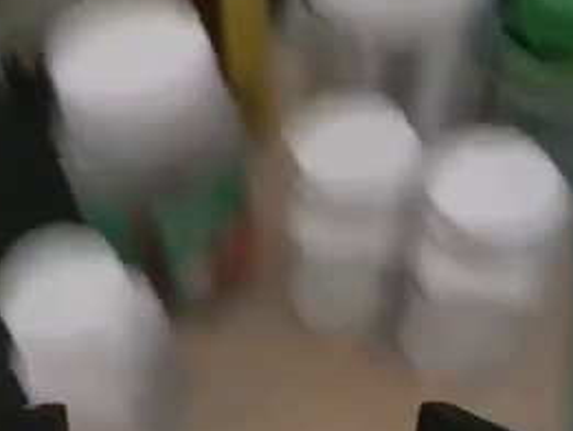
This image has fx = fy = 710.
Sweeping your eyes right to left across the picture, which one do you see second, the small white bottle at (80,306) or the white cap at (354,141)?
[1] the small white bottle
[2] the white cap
1
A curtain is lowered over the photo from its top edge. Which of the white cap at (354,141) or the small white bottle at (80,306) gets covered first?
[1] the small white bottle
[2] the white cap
2
